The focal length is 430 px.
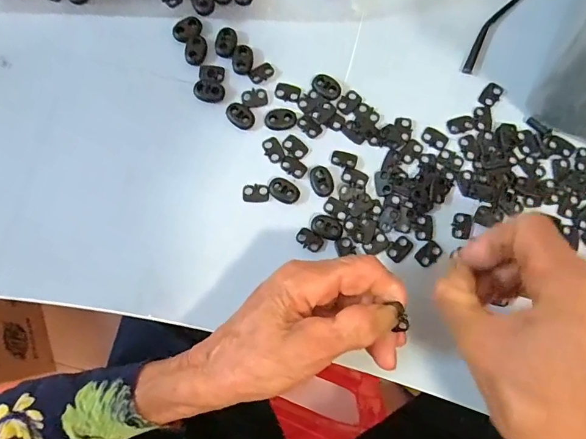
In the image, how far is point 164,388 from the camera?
0.23 metres

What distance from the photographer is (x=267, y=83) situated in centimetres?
31.8

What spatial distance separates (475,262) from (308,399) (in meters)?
0.76

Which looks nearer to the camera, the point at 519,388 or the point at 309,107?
the point at 519,388

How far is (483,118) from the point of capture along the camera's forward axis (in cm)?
31.0

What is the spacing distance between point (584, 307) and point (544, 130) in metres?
0.16

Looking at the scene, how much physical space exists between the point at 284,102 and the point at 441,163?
11.9cm

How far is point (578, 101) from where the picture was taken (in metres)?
0.30

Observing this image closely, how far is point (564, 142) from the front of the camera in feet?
0.99

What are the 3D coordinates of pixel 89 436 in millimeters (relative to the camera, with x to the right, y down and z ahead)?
(-122, 130, 252)

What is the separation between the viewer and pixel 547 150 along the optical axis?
0.30 m

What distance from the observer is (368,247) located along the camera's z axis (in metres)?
0.29

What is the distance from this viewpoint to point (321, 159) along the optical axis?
0.31m

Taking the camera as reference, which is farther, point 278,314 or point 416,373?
point 416,373

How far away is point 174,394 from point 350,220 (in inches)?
6.13

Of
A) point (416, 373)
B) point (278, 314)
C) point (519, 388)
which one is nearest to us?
point (519, 388)

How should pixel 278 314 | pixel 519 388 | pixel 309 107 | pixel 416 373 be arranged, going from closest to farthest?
1. pixel 519 388
2. pixel 278 314
3. pixel 416 373
4. pixel 309 107

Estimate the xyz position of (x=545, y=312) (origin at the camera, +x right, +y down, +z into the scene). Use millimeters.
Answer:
(113, 42, 191)

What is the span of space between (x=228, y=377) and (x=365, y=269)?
93 mm

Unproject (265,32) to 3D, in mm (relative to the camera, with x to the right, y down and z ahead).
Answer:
(-20, -137, 322)

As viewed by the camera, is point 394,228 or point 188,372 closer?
point 188,372

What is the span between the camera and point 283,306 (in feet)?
0.75

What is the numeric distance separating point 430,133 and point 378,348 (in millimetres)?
158
